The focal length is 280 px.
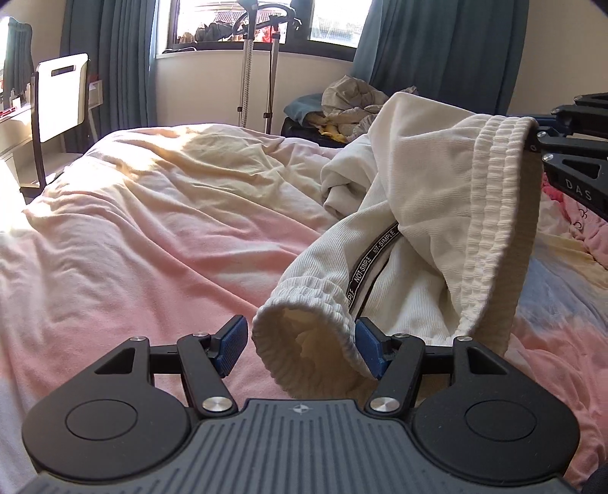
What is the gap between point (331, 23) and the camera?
135.5cm

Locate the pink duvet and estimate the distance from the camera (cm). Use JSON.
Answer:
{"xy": [152, 235], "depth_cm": 28.1}

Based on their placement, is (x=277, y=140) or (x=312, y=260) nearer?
(x=312, y=260)

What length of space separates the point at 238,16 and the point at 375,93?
105.2 centimetres

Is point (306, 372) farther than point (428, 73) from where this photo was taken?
No

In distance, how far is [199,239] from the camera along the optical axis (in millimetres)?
289

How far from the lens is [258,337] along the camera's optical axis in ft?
0.457

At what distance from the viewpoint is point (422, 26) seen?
1185mm

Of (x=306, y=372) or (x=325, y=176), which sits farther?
(x=325, y=176)

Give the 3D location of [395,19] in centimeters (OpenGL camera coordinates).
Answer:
(54.7, 135.3, -115.4)

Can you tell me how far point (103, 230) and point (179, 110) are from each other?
1586 millimetres

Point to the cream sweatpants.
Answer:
(418, 182)

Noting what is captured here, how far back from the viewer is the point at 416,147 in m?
0.183

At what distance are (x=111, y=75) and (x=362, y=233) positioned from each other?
1.829 metres

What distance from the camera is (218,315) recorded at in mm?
225

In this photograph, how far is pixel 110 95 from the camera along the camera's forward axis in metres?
1.234

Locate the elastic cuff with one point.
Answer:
[304,326]

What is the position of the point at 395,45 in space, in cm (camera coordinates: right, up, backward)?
(55.3, 121.4, -126.8)

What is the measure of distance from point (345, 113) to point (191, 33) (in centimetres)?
122.8

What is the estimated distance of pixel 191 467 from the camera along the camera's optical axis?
0.130 feet
